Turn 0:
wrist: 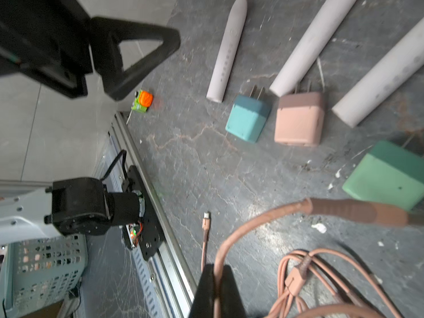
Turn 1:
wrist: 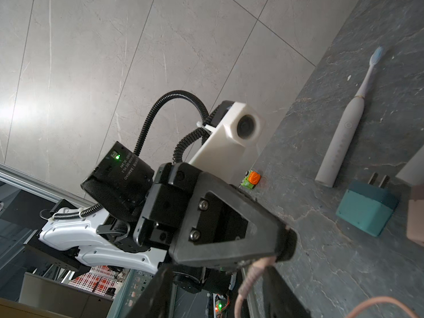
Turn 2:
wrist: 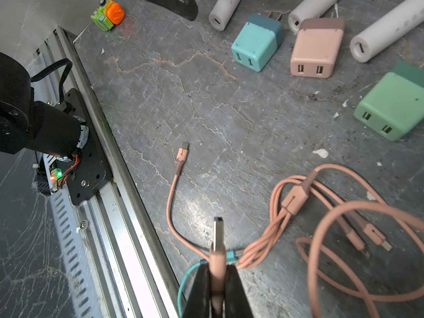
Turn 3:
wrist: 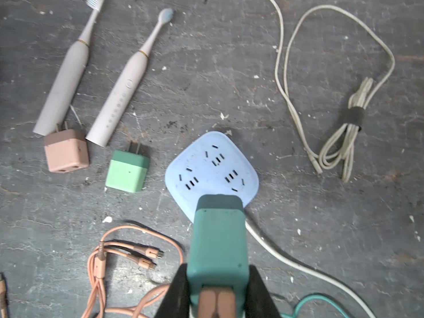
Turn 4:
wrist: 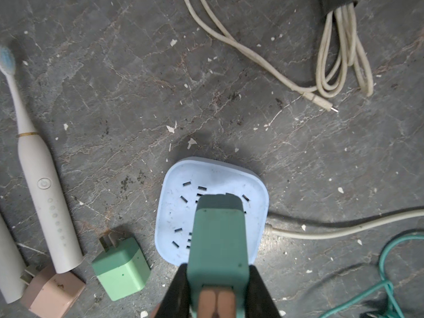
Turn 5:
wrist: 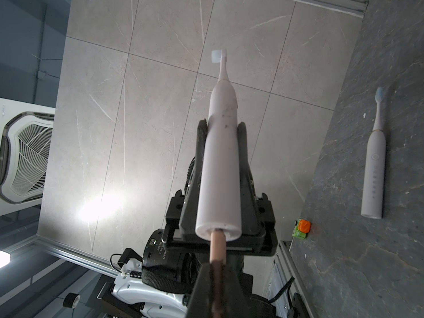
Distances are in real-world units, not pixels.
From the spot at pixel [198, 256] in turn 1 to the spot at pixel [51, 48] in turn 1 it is 65.8 cm.
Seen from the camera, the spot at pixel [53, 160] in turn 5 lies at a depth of 74.0 cm.
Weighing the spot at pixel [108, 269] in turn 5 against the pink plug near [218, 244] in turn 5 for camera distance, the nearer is the pink plug near [218, 244] in turn 5.
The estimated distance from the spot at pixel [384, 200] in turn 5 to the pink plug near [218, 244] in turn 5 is 31.4 cm.
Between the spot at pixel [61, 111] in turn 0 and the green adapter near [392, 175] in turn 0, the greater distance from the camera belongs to the spot at pixel [61, 111] in turn 0.
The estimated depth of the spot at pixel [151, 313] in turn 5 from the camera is 31.9 cm.
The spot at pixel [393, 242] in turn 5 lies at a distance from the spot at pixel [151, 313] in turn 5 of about 37.5 cm.
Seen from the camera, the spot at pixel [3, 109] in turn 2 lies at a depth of 20.7 cm.
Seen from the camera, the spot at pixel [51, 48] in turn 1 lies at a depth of 52.6 cm.
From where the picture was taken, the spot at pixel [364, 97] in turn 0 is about 15.1 cm away.
